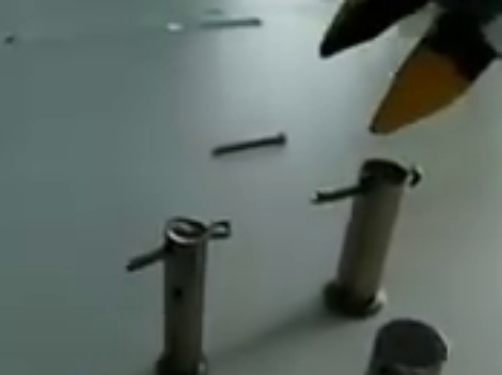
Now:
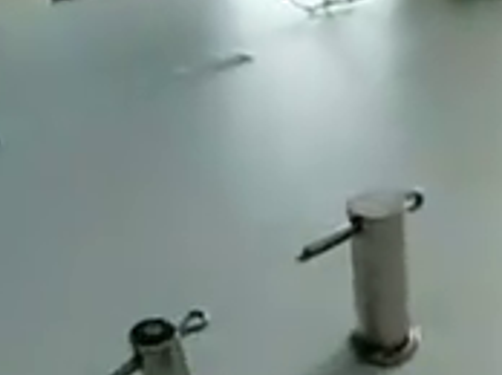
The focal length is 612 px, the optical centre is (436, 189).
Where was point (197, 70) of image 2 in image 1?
[207, 22]
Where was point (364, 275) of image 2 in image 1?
[356, 231]
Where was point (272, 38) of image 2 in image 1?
[282, 10]
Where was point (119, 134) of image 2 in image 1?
[130, 61]
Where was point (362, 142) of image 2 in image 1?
[354, 124]
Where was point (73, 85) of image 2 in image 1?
[89, 5]
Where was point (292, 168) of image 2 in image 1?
[289, 132]
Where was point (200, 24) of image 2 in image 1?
out of view
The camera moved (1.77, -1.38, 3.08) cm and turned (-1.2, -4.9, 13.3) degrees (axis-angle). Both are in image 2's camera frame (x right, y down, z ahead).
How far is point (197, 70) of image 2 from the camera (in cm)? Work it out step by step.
Same point in image 1: (207, 22)
Lens distortion: too large to triangulate
Depth ≈ 51.6 cm
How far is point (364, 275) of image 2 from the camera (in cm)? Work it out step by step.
Same point in image 1: (356, 231)
Lens distortion: small
With the camera's turn undone = (356, 231) rotated by (1.2, 4.9, -13.3) degrees = (419, 229)
Parallax in x = 419 - 364 = 55 px
Pixels from centre = 419 - 436 = -17 px
Depth = (focal length · move right - pixels from centre · move ahead) / parallax = (612 · 1.77 - (-17) · 3.08) / 55 = (1083.24 - (-52.36)) / 55 = 1135.6 / 55 = 20.6 cm
